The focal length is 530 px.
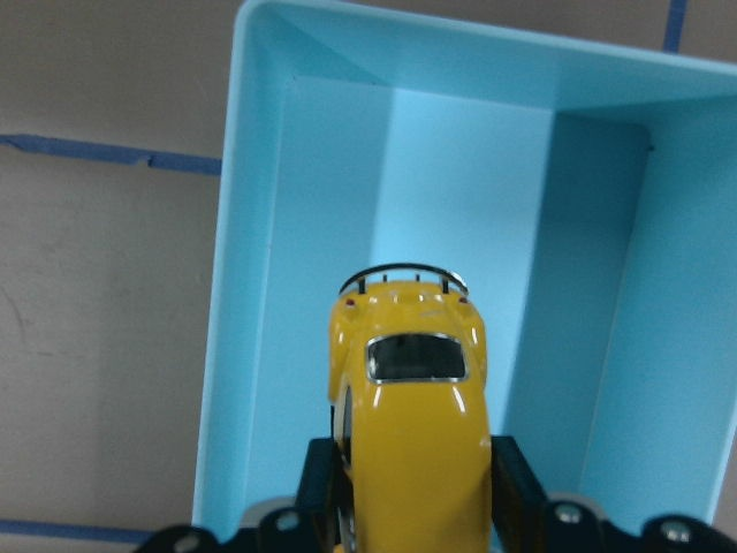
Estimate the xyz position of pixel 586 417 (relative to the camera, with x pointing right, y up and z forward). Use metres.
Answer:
(0.139, -0.095, 0.350)

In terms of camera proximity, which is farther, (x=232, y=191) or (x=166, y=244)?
(x=166, y=244)

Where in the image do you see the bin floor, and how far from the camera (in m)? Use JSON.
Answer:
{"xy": [461, 173], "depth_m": 0.318}

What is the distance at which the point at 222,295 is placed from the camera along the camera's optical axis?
22.5cm

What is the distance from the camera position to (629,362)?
1.073ft

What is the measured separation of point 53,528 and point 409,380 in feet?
1.051

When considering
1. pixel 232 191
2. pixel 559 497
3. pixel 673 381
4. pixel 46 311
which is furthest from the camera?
pixel 46 311

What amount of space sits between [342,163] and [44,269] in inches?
7.34

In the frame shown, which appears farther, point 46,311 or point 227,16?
point 46,311

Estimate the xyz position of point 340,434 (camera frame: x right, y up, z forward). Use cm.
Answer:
(-1.0, -4.7, 15.6)

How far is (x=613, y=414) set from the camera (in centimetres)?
33.6

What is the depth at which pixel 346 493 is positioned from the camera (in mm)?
148

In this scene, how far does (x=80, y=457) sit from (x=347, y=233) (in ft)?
0.721

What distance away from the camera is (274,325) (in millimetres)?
325

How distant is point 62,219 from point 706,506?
15.00 inches

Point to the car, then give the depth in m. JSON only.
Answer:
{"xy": [409, 403], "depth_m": 0.143}

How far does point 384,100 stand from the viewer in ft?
1.012

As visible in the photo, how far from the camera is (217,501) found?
0.272m

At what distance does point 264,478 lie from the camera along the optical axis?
0.341 metres
